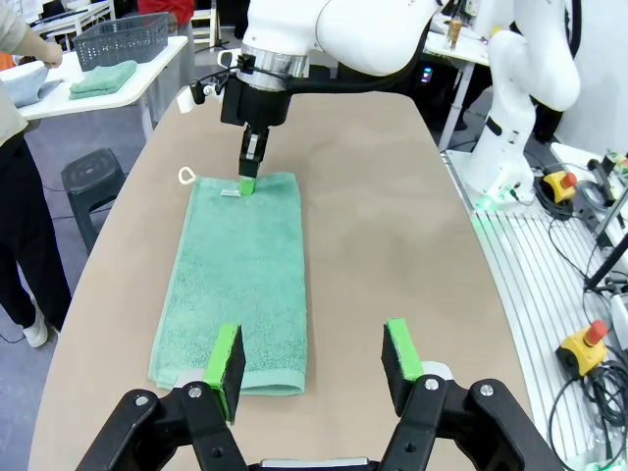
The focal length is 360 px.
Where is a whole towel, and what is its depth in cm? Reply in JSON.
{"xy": [240, 265], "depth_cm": 46.7}
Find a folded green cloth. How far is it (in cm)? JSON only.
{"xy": [103, 78], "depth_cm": 80.3}
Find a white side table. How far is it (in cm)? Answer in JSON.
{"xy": [116, 99], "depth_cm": 79.8}
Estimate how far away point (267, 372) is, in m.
0.37
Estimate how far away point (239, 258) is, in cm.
47.5
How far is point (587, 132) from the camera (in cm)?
222.5
